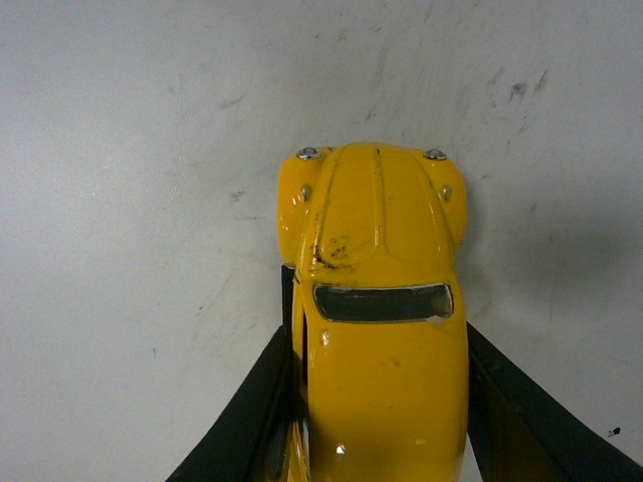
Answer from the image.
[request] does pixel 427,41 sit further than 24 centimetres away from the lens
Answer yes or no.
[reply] no
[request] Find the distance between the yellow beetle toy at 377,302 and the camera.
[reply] The distance from the camera to the yellow beetle toy at 377,302 is 8.0 centimetres.
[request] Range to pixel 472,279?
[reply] The range from the camera to pixel 472,279 is 11.2 centimetres.
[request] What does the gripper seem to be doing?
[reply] It seems to be gripping a small yellow toy car, to pick it up or put it down.
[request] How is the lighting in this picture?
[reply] Rather dim and uneven, with soft shadows
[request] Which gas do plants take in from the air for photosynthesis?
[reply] Carbon dioxide
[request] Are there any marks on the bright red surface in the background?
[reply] The surface is pale grey rather than red, and it has some dark scuff marks.
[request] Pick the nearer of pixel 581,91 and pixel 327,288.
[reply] Of pixel 581,91 and pixel 327,288, the one in front from the camera's view is pixel 327,288.
